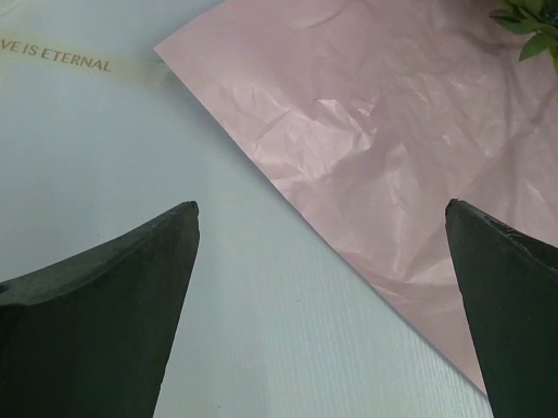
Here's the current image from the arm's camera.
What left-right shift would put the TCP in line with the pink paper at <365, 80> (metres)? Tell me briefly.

0.038m right.

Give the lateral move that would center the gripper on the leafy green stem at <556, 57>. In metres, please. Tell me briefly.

Best guess: 0.221m right.

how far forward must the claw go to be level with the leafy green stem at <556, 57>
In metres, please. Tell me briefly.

I'd say 0.250m.

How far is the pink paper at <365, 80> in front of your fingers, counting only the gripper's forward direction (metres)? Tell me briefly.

Close to 0.225m.

